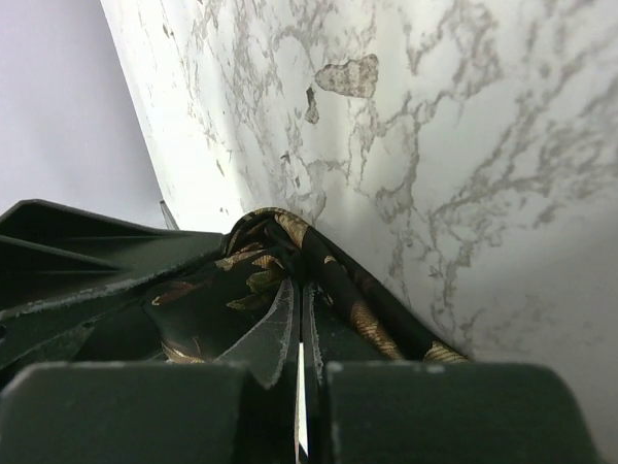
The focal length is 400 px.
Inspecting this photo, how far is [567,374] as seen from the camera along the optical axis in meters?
0.07

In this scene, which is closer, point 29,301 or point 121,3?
point 29,301

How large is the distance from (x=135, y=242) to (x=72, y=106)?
0.47m

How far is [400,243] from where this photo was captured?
0.324 ft

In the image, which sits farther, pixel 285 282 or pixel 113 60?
pixel 113 60

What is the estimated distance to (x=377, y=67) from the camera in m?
0.08

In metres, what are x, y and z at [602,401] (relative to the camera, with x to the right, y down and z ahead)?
(0.047, 0.027, 0.064)

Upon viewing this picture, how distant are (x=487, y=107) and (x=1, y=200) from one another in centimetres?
64.6

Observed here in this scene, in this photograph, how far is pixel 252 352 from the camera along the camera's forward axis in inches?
3.26

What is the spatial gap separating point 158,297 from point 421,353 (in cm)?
8.8

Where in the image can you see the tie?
[290,241]

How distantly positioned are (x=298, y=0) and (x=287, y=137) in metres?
0.04

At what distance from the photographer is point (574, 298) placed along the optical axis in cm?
6.2

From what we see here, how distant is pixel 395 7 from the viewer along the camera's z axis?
7.4 cm

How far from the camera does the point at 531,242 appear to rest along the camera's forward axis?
2.58 inches

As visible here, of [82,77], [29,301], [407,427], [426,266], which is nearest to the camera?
[407,427]

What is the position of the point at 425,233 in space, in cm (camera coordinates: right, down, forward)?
(2.6, 0.0, 8.9)

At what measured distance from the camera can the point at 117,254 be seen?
152 millimetres
